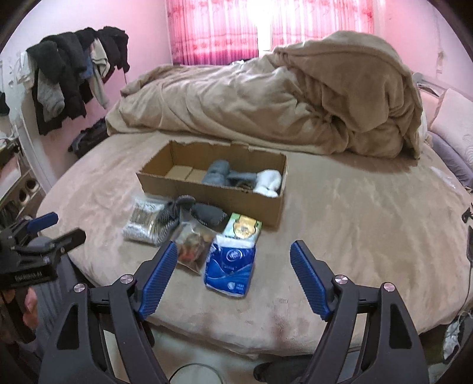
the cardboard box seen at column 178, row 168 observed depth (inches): 15.6
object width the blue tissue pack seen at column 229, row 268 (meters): 0.059
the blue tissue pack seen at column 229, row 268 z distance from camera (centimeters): 21.3
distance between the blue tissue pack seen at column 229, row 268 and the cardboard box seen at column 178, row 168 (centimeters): 26.6
